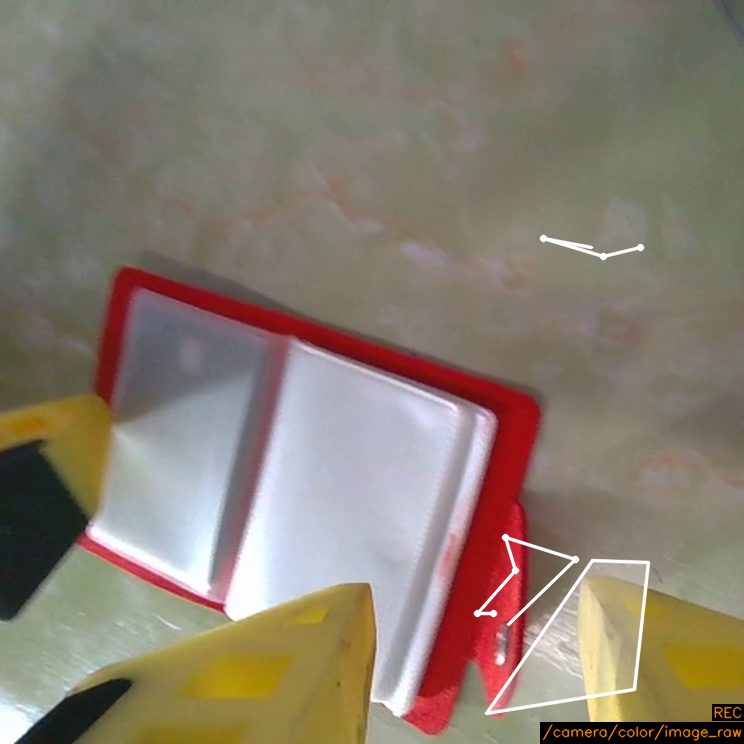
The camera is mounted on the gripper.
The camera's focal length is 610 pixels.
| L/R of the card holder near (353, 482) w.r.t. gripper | left |
